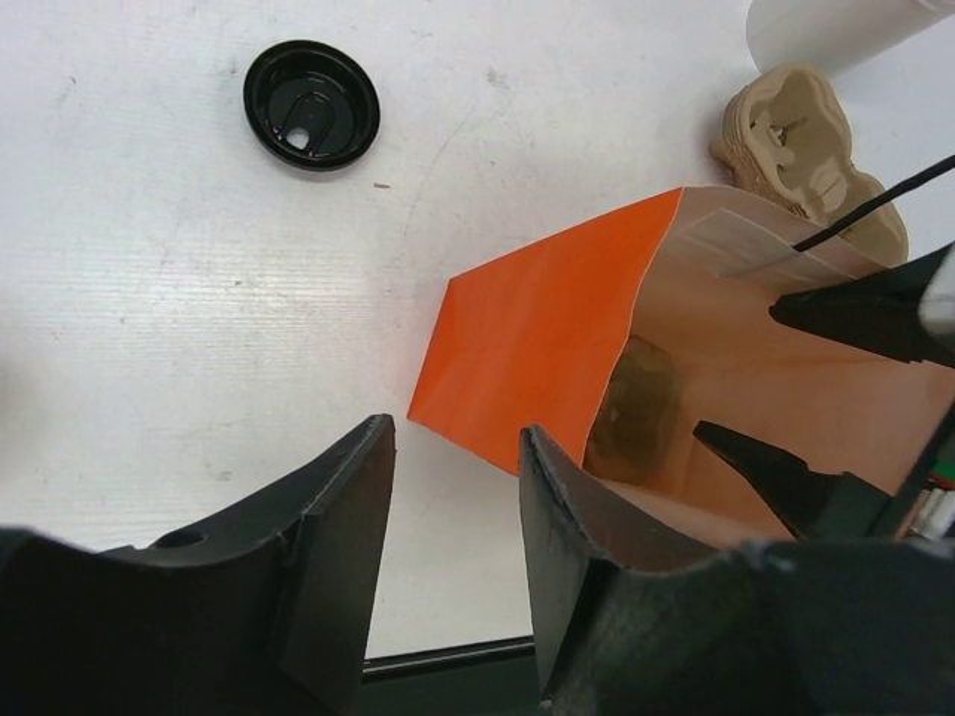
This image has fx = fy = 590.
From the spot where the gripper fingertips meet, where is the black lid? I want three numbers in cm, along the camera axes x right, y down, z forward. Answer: (-10.7, -19.3, 25.9)
